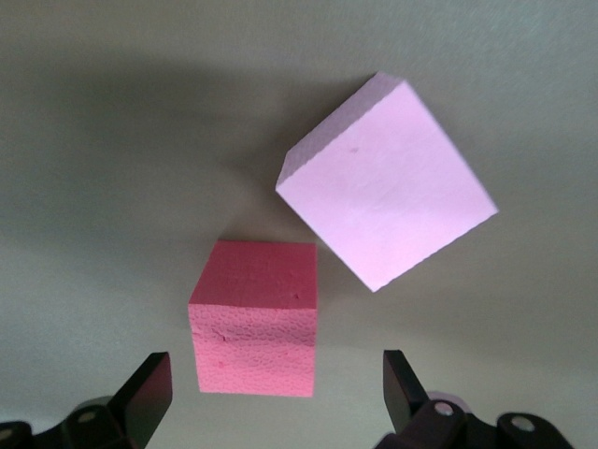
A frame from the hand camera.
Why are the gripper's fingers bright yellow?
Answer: They're black, not yellow.
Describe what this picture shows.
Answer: Two blocks, one pale pinkish-lilac and one deeper pinkish-red, sit on a plain grey surface in front of a black two-fingered gripper.
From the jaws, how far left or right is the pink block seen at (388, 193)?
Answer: Right 4.3 cm
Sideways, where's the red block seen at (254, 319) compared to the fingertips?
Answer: Left 1.0 cm
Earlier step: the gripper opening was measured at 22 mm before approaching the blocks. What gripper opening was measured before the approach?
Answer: The gripper opening was measured at 22 mm.
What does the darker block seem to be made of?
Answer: Foam or sponge
